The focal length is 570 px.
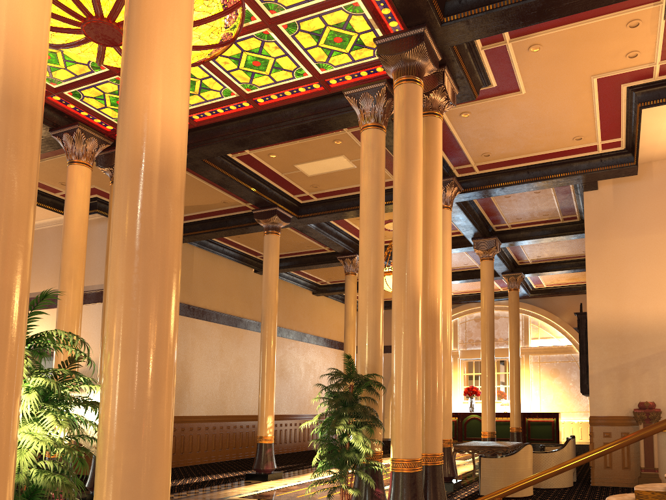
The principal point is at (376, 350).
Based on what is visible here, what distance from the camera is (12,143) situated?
2134mm

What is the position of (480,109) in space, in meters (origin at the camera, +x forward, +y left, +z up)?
(8.97, -1.59, 3.83)

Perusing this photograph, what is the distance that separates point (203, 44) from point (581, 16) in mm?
4585

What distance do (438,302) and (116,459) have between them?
16.9ft

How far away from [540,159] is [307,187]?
15.7 feet

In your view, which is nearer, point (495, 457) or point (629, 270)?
point (495, 457)

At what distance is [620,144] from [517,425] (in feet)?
32.4

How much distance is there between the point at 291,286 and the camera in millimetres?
20350

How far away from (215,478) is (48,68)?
8093 millimetres

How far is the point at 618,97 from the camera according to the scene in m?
8.64

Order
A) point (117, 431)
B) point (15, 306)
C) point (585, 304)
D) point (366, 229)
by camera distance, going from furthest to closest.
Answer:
point (585, 304)
point (366, 229)
point (117, 431)
point (15, 306)

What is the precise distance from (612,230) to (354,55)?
645 cm

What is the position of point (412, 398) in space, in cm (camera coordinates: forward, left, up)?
(634, -40, -53)

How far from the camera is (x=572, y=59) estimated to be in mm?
7711

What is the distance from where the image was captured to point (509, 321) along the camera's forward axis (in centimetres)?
1841

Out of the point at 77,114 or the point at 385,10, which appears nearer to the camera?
the point at 385,10

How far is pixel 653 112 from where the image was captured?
30.6 feet

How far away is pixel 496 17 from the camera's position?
6.44m

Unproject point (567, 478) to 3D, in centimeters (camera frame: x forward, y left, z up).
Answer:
(1056, -358, -237)

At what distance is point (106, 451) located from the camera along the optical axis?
2689 mm

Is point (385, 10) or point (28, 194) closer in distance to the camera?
point (28, 194)

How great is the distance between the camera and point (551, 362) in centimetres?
2218

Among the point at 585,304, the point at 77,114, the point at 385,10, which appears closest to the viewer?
the point at 385,10
